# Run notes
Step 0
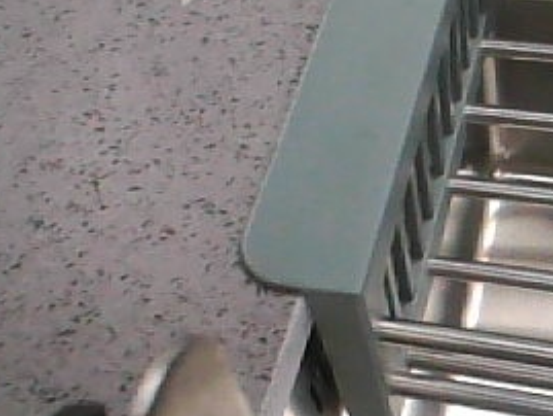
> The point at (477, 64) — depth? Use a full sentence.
The camera is separated from the point at (477, 64) by 36.6 centimeters.
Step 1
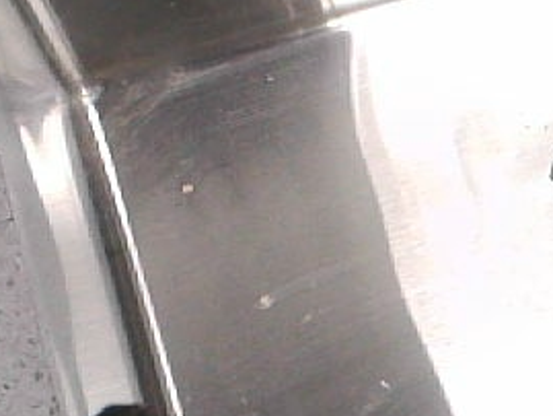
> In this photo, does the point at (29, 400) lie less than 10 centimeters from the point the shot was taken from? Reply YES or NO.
NO.
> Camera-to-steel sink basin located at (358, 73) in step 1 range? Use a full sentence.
The distance from the camera to the steel sink basin located at (358, 73) in step 1 is 53.6 centimeters.
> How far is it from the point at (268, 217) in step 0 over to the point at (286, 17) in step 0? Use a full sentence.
In the real scene, the point at (268, 217) in step 0 and the point at (286, 17) in step 0 are separated by 7.6 centimeters, point to point.
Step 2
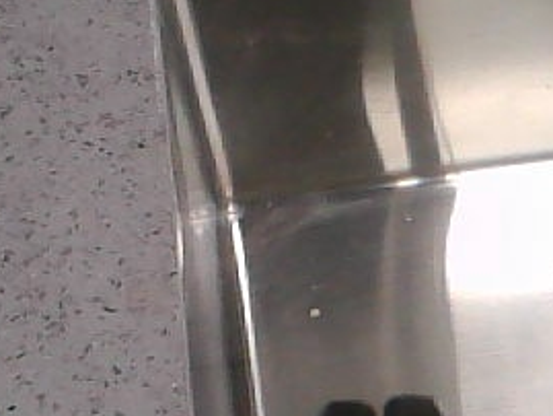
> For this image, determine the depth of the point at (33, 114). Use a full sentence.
The estimated depth of the point at (33, 114) from the camera is 33.9 centimeters.
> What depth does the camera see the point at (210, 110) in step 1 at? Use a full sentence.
The point at (210, 110) in step 1 has a depth from the camera of 38.6 centimeters.
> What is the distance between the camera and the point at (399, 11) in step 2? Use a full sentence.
The point at (399, 11) in step 2 lies at roughly 45.0 centimeters from the camera.
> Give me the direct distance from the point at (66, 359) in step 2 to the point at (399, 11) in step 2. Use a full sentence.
The distance separating the point at (66, 359) in step 2 and the point at (399, 11) in step 2 is roughly 23.5 centimeters.
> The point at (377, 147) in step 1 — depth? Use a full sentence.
Seen from the camera, the point at (377, 147) in step 1 lies at a depth of 50.8 centimeters.
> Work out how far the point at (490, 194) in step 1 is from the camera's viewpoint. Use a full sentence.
Along the camera's viewing axis, the point at (490, 194) in step 1 is 54.1 centimeters out.
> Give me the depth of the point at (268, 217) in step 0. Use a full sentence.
The point at (268, 217) in step 0 has a depth from the camera of 26.9 centimeters.
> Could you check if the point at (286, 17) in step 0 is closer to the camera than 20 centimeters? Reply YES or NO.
NO.
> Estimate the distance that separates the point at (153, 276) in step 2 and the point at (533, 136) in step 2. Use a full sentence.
Between the point at (153, 276) in step 2 and the point at (533, 136) in step 2, the distance is 31.6 centimeters.
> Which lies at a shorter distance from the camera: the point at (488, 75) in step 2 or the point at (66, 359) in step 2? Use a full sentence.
Looking at the point at (488, 75) in step 2 and the point at (66, 359) in step 2, the camera sits closer to the point at (66, 359) in step 2.
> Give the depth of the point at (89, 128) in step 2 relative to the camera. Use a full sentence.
The point at (89, 128) in step 2 appears at a camera distance of 33.4 centimeters.
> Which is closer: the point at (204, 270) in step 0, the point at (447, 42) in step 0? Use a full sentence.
Between the point at (204, 270) in step 0 and the point at (447, 42) in step 0, the lens is nearest to the point at (204, 270) in step 0.
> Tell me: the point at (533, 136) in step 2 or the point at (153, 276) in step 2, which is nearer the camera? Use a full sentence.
The nearer to the camera, of the point at (533, 136) in step 2 and the point at (153, 276) in step 2, is the point at (153, 276) in step 2.
